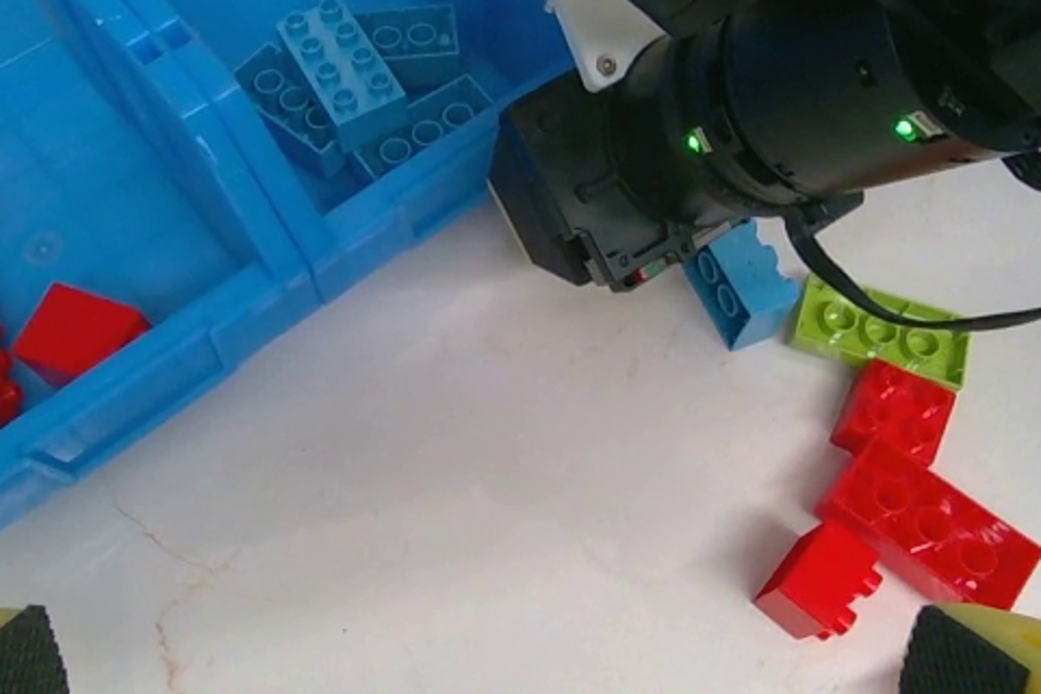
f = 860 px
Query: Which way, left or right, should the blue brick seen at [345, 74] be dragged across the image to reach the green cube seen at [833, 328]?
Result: Right.
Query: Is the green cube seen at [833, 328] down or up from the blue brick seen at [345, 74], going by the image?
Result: Down.
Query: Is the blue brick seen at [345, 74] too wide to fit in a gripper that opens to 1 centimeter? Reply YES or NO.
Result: YES.
